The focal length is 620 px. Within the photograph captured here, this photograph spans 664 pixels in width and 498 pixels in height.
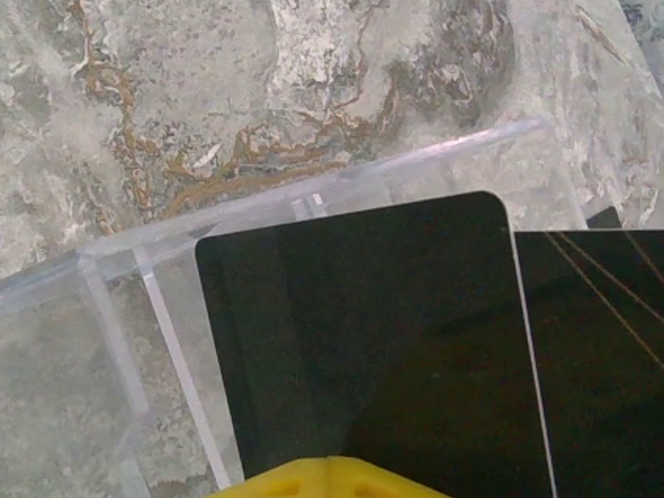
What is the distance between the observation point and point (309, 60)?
0.601 ft

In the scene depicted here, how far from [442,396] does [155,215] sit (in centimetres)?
8.5

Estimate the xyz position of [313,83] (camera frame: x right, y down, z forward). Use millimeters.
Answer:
(-5, -49, 182)

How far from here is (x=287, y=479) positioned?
80 millimetres

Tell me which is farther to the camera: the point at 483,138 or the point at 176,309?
the point at 483,138

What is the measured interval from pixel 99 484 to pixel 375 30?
162 millimetres

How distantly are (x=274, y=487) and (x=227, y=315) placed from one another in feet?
0.087

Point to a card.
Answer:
(371, 340)

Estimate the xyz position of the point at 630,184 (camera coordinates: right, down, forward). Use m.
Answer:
(0.156, -0.034, 0.326)

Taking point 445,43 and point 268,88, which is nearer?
point 268,88

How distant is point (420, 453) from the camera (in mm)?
80

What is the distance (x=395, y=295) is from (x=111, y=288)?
7.3 cm

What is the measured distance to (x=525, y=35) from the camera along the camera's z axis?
283mm

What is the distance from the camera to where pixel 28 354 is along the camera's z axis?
113 mm

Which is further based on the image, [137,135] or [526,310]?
[137,135]

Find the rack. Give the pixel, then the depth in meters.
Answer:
[44, 357], 0.115 meters

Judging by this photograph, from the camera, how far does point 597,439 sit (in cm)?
7.3

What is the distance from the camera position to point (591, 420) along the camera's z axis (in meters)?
0.073

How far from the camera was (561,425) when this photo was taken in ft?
0.245
